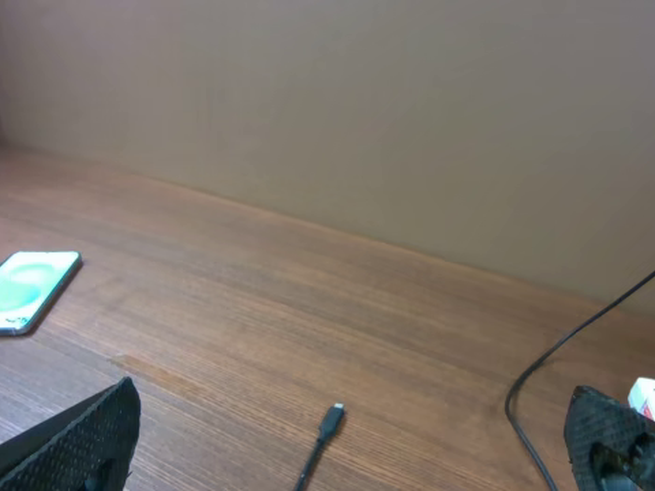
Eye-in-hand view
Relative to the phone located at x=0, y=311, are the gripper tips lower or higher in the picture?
lower

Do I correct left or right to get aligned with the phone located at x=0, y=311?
left

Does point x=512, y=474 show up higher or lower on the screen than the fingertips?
lower

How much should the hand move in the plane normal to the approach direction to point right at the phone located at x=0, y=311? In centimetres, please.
31.5 left, 14.5 down

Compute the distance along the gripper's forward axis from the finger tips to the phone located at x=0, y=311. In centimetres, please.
25.5

